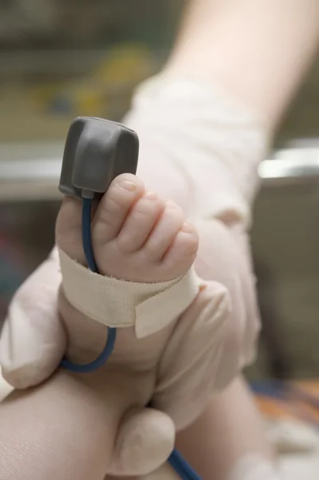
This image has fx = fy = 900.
I want to know how far the medical tape wrap is from the camera.
244mm
Which is farther out, the spot at pixel (211, 95) or the spot at pixel (99, 212)?
the spot at pixel (211, 95)
So is the spot at pixel (269, 63) further from the camera than 600mm, would you say? Yes or no?
no
what is distance of the spot at pixel (182, 82) to the camera
352mm
Between the medical tape wrap near (128, 298) and the spot at pixel (211, 95), how far is it?
130mm
